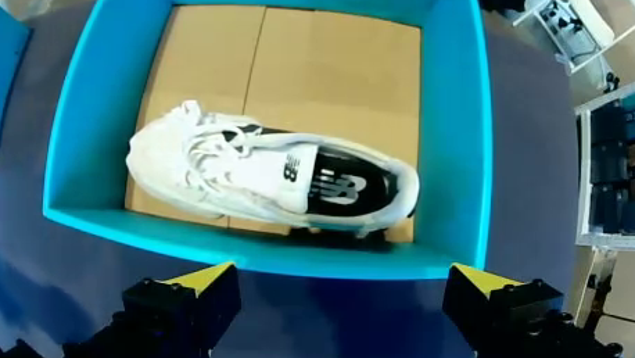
For the shoe to get to the shoebox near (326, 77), it must be dragged across the image to the right.
the on-screen vertical direction for getting the tongue to the shoebox is up
Considering only the image's vertical axis, the way the shoebox lies from the shoe is up.
Pushing the tongue to the shoebox moves it, in depth from the camera, farther
